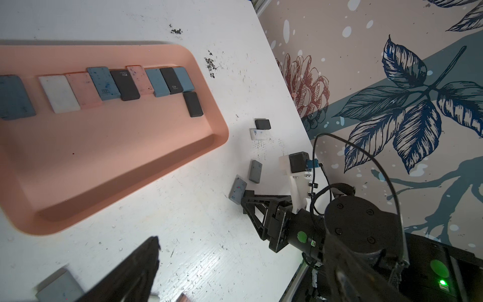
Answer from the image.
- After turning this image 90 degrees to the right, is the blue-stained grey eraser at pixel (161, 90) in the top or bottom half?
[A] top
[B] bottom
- [A] top
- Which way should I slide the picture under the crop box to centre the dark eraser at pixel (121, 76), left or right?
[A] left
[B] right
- [B] right
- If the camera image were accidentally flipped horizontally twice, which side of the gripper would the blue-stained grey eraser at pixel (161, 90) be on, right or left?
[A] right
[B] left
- [B] left
